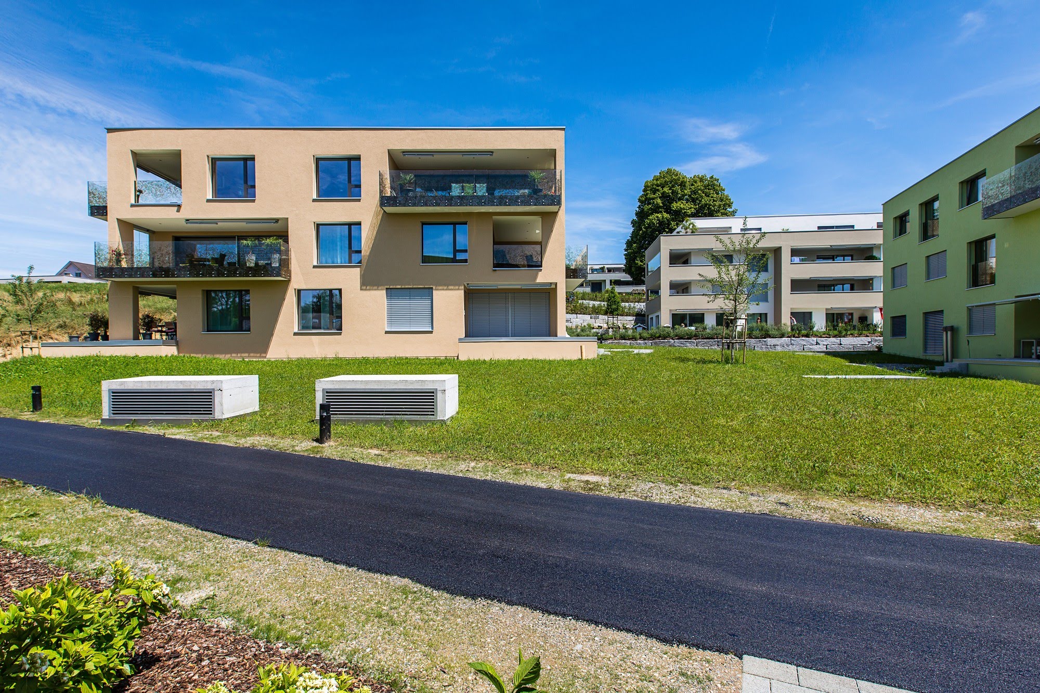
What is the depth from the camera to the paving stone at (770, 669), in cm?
278.5
